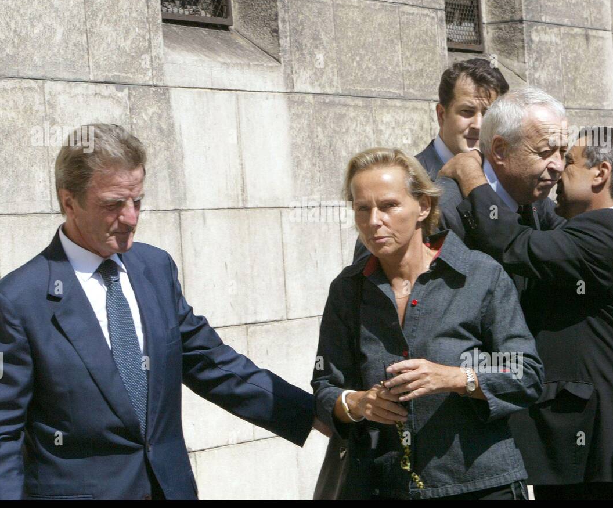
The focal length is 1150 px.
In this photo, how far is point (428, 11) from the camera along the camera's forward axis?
842cm

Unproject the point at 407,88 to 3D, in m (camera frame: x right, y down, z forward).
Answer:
(0.72, -1.19, 8.20)

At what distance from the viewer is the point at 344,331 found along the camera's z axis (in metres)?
3.95

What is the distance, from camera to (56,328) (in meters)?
3.75

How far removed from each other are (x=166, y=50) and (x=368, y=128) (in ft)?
5.28

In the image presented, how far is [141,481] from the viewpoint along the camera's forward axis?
3815 millimetres

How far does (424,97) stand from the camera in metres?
8.31

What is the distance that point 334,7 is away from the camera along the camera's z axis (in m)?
7.71

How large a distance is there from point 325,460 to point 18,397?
3.62ft

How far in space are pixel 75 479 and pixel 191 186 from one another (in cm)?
338

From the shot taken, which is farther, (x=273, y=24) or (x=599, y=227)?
(x=273, y=24)

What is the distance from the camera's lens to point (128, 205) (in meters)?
3.84

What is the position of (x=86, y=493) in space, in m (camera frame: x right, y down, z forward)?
(-0.71, 0.77, 3.69)

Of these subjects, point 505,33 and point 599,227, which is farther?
point 505,33

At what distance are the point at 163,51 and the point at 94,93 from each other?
67cm

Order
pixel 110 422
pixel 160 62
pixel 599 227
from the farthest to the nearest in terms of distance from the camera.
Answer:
pixel 160 62 → pixel 599 227 → pixel 110 422

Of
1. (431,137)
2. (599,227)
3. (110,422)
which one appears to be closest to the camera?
(110,422)

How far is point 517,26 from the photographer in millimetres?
9504

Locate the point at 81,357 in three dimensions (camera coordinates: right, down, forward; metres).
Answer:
(-0.73, 0.34, 3.74)

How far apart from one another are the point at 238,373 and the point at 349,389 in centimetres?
61

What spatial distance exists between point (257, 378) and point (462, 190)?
1080 millimetres

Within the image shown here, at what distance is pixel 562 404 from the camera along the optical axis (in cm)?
448
